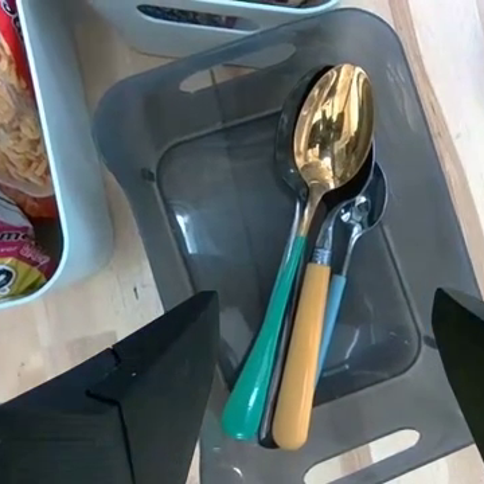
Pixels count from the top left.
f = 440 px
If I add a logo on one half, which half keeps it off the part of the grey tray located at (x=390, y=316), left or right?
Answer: left
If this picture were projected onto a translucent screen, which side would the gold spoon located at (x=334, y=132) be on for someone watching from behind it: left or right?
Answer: left
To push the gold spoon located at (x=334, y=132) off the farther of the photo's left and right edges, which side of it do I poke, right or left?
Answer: right
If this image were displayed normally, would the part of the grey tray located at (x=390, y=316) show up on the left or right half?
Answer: right
